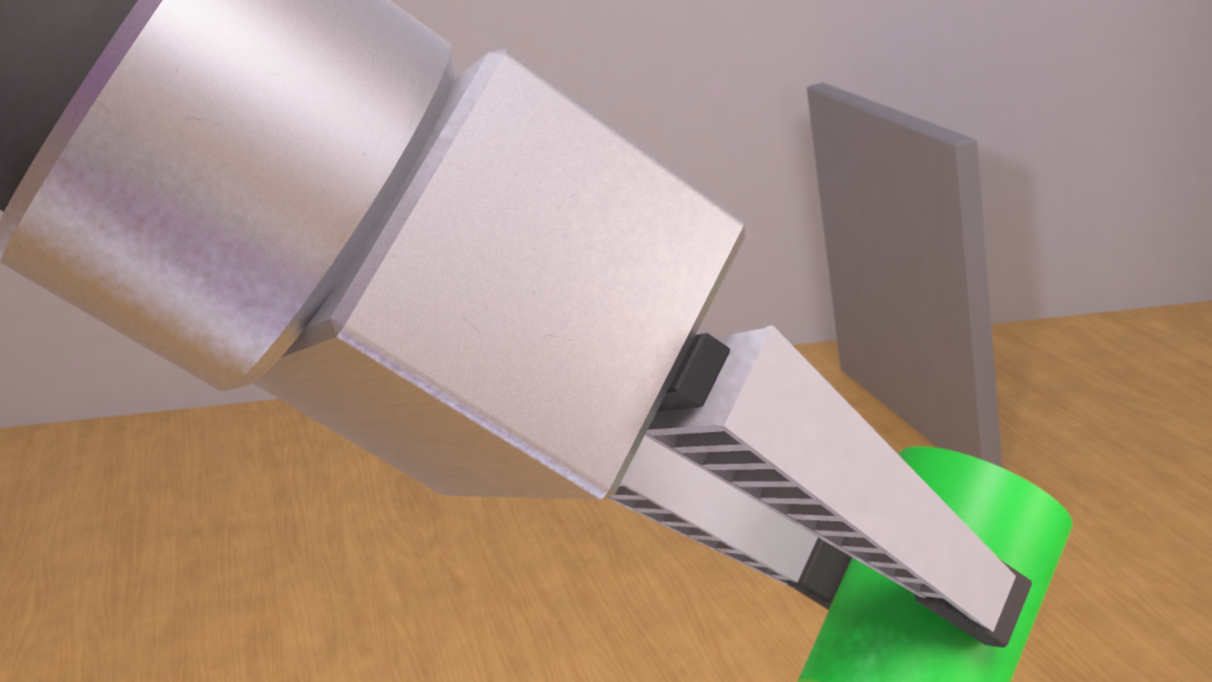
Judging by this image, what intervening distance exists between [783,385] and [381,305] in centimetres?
6.7

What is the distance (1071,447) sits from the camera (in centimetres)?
205.2

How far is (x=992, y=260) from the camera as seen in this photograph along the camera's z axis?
2.46 meters

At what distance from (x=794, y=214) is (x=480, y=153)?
7.498 feet

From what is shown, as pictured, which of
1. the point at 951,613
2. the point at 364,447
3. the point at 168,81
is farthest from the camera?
the point at 364,447

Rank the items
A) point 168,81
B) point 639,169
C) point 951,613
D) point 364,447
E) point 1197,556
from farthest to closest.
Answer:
point 1197,556 → point 364,447 → point 951,613 → point 639,169 → point 168,81

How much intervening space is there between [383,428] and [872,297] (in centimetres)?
199.7

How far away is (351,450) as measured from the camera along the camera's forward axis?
2.47m

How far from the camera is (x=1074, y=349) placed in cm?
235.1

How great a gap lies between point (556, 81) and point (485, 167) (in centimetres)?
225.6

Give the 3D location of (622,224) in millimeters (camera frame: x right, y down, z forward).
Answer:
(3, -19, 233)

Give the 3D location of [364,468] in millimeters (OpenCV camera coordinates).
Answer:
(-405, 214, 2396)

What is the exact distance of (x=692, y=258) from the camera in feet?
0.78

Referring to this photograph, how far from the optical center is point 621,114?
2.45 meters

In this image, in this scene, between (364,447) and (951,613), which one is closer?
(951,613)

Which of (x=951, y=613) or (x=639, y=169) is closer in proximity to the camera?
(x=639, y=169)

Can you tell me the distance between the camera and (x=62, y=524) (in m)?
2.40

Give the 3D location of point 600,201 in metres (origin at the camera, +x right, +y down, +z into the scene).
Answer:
(-0.001, -0.023, 0.232)

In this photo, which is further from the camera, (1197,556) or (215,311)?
(1197,556)

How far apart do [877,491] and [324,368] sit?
0.10 m

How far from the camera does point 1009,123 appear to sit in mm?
2365

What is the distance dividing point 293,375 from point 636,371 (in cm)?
6.7

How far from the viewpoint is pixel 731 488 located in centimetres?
31.0
